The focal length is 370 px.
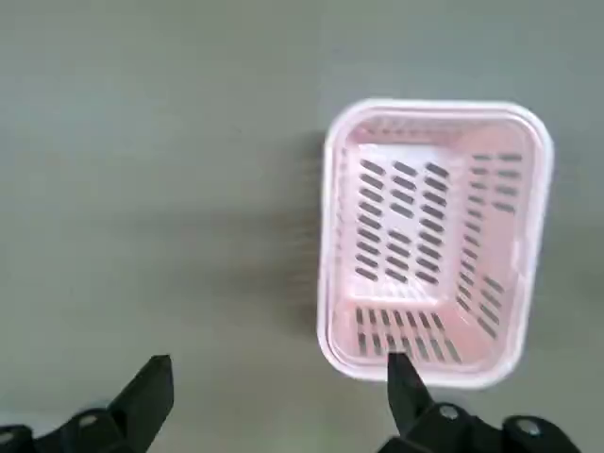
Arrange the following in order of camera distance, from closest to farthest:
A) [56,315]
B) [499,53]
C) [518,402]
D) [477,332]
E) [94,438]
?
1. [94,438]
2. [477,332]
3. [499,53]
4. [518,402]
5. [56,315]

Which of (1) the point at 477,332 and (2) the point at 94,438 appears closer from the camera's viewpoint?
(2) the point at 94,438

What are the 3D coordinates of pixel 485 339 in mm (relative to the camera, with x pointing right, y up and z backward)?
(197, -120, -393)

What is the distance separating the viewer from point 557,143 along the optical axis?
0.46m

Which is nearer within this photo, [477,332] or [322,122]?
[477,332]

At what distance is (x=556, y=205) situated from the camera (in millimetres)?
470

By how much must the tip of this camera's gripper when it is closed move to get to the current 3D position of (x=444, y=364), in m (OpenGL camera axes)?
(0.156, -0.089, -0.226)

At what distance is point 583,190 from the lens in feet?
1.52

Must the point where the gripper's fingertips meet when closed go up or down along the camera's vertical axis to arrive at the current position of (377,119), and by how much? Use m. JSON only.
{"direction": "up", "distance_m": 0.157}

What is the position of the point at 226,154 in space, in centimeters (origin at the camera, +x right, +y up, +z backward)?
(-10.5, 10.1, -49.7)

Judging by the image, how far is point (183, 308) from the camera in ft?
1.79

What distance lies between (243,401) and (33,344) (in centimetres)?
34.8

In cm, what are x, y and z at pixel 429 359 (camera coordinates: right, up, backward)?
(13.7, -14.2, -39.4)

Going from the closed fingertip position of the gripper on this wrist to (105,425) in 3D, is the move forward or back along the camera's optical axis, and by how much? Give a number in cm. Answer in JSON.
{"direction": "back", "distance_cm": 6.1}

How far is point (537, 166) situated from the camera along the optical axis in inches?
12.71

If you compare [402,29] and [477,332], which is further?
[402,29]

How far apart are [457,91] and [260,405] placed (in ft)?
1.73

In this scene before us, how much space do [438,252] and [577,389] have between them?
0.932ft

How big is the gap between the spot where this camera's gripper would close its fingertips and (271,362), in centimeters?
42.2

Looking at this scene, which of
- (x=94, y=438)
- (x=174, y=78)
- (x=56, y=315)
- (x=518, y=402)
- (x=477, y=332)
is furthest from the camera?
(x=56, y=315)

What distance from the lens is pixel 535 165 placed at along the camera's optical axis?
0.32 metres

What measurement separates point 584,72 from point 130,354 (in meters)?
0.73

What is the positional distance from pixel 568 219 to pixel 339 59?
14.25 inches

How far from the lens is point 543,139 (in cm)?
31.6

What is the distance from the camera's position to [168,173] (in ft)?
1.67

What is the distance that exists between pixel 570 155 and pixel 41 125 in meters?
0.71

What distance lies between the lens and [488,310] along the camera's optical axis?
397 millimetres
